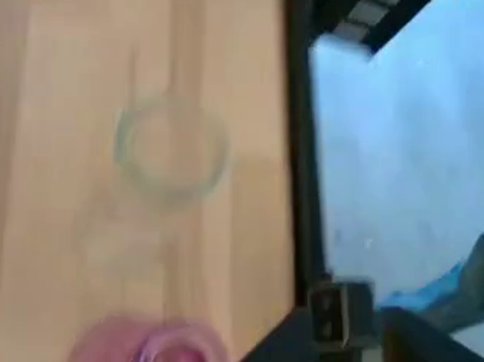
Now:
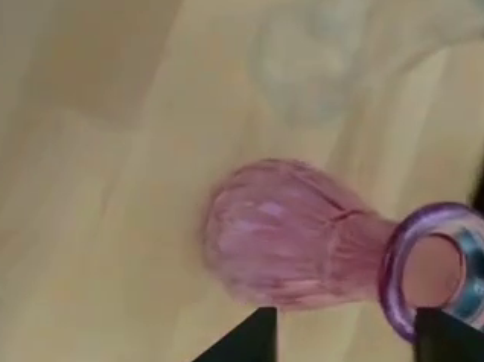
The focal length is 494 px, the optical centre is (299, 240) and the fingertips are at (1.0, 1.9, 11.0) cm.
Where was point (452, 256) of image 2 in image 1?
[180, 358]
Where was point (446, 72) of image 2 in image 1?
[234, 193]
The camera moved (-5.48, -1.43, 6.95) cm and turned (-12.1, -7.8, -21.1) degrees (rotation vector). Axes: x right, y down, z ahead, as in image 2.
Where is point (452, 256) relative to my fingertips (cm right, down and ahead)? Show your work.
In image 1: (180, 358)
Lens distortion: small
Without the rotation = (180, 358) rotated by (12.1, 7.8, 21.1) degrees = (236, 216)
Parallax in x = 236 - 452 = -216 px
Pixels from centre = 236 - 299 = -63 px
Depth = (focal length * move right - pixels from centre * move ahead) / parallax = (494 * (-5.48) - (-63) * 6.95) / (-216) = (-2707.12 - (-437.85)) / (-216) = -2269.27 / (-216) = 10.5 cm
Right of the camera = (x - centre x) * depth / focal length = (452 - 299) * 10.5 / 494 = 3.3 cm
Down from the camera = (y - centre y) * depth / focal length = (256 - 240) * 10.5 / 494 = 0.3 cm
Offset = (right, down, depth) - fingertips = (3.3, 0.3, 10.5) - (1.0, 1.9, 11.0) = (2.3, -1.6, -0.5) cm
Is that point where the fingertips would close? maybe
